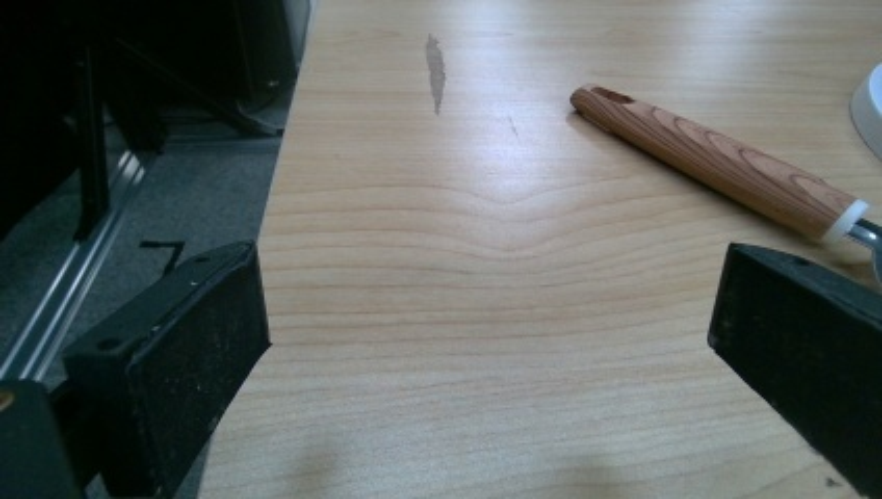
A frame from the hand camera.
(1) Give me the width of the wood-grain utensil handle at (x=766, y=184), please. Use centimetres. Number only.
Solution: 1.9
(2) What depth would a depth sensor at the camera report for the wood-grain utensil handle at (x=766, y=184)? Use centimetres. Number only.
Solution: 16.6
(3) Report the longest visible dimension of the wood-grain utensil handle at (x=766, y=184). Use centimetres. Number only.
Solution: 12.0
